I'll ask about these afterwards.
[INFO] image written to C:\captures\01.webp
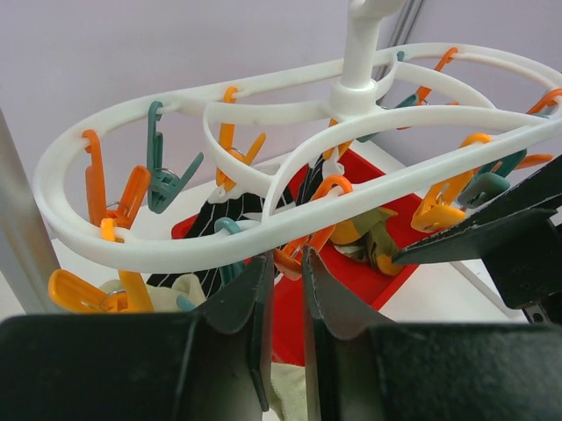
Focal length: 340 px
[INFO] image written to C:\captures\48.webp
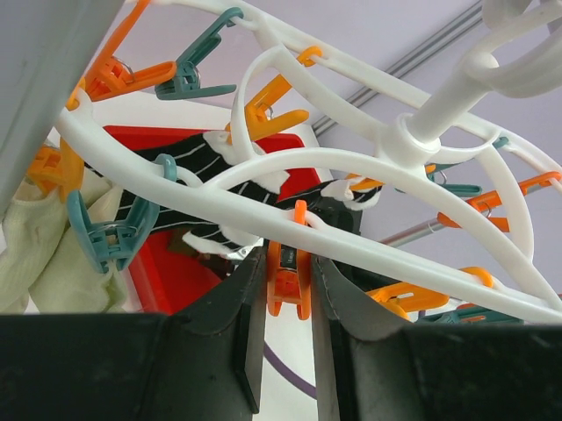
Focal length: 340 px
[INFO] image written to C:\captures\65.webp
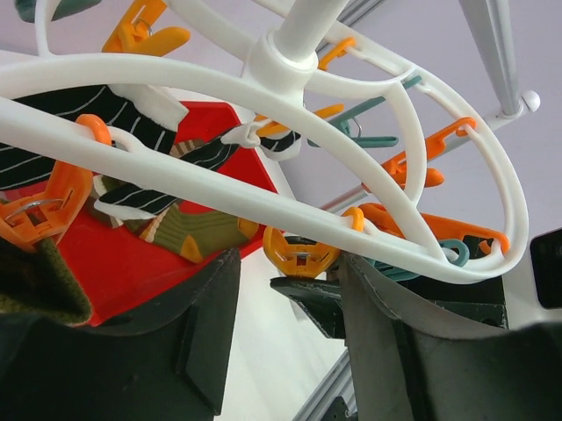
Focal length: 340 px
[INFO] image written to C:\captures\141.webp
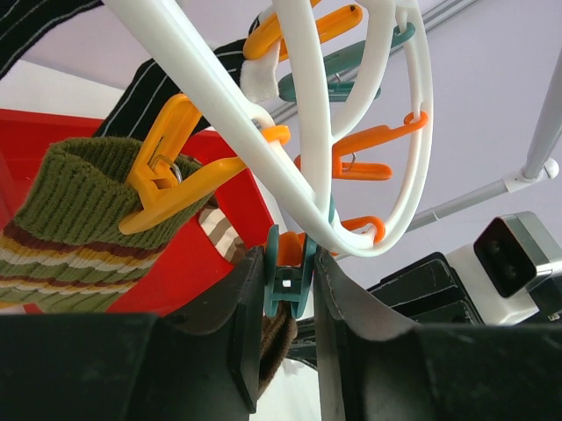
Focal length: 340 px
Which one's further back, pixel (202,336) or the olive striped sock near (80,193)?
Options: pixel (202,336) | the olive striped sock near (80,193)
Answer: the olive striped sock near (80,193)
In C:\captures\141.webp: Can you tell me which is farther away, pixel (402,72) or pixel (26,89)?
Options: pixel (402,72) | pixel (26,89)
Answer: pixel (402,72)
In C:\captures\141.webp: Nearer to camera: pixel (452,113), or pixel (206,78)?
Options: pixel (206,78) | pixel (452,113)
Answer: pixel (206,78)
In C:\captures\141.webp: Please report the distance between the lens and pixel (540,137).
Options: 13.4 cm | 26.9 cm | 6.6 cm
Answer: 26.9 cm
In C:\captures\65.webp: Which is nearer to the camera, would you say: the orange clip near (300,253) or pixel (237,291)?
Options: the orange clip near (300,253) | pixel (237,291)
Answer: pixel (237,291)
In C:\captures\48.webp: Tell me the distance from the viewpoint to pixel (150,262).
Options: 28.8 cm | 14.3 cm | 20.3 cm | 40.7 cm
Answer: 40.7 cm
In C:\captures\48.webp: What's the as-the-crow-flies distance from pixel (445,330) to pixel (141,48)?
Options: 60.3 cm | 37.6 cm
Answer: 60.3 cm
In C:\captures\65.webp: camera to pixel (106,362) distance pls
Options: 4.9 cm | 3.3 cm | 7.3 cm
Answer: 4.9 cm
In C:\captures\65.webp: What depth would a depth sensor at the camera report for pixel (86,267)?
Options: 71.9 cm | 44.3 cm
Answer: 44.3 cm
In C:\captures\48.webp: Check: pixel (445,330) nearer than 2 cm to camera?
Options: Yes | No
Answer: No
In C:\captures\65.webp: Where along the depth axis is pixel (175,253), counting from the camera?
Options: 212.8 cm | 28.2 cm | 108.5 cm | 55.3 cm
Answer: 55.3 cm
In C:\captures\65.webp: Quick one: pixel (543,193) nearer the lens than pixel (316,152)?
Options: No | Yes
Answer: Yes
